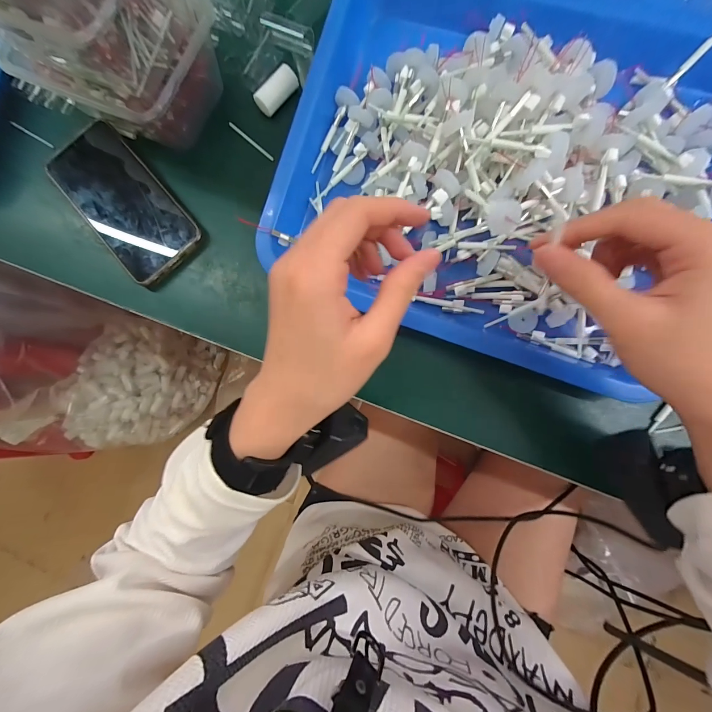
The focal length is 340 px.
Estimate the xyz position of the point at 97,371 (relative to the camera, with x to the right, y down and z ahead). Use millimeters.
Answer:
(-643, 37, 839)

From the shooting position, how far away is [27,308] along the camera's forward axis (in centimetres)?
69.3

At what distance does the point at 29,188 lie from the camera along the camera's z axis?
1.273 feet

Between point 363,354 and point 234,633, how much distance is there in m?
0.173

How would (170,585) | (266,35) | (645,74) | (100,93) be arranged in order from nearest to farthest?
(170,585) → (645,74) → (100,93) → (266,35)

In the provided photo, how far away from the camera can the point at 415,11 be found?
285 mm

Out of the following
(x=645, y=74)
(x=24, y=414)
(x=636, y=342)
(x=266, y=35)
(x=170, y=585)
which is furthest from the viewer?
(x=24, y=414)

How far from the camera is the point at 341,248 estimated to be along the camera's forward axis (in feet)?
0.490

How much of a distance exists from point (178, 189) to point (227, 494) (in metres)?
0.290

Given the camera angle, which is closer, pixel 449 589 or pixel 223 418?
pixel 223 418

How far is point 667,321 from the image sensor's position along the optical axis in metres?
0.153

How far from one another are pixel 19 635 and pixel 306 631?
15.8 centimetres

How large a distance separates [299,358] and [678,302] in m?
0.173

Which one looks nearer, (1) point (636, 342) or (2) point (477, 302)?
(1) point (636, 342)

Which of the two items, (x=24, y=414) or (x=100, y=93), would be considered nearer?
(x=100, y=93)

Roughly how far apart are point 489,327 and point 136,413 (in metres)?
0.860

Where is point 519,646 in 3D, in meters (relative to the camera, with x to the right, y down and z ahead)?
(0.160, 0.283, 0.329)

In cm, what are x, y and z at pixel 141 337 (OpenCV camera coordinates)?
(-56.7, -4.9, 89.3)

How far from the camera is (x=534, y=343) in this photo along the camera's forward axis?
266mm

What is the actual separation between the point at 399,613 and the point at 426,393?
186 millimetres

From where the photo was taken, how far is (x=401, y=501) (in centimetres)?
44.0

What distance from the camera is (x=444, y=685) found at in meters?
0.228

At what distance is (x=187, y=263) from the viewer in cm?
31.7
